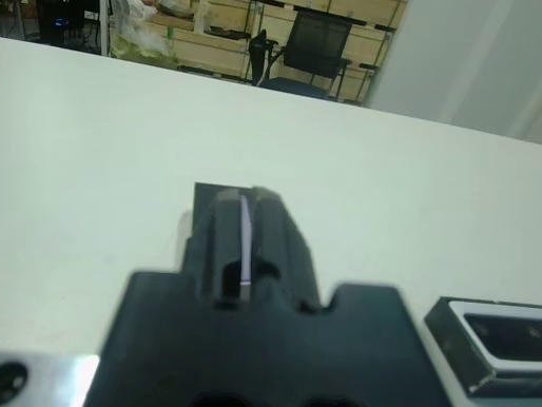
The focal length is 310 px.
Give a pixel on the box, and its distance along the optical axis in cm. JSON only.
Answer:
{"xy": [450, 347], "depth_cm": 17.6}

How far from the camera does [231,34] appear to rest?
2.50 m

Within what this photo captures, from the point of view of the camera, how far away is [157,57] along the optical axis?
2090 mm

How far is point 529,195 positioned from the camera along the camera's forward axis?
43.2 cm

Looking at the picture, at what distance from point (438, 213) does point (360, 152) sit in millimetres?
142

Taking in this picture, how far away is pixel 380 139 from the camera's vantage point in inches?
19.97

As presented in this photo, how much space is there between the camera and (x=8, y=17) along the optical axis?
10.420 ft

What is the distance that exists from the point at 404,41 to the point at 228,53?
1.29 meters

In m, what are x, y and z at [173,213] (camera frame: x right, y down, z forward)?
(-0.074, 0.008, 0.230)

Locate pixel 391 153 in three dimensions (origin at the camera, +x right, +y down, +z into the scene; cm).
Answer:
(16.8, -7.0, 45.8)

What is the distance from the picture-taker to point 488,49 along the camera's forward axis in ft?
7.59

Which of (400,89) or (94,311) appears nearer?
(94,311)

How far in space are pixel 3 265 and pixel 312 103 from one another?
1.853 feet

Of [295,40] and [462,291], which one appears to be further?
[295,40]

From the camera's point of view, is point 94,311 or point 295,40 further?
point 295,40

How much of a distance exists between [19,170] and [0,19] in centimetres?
433.1

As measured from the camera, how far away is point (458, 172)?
0.45 meters

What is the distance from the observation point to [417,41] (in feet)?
7.86
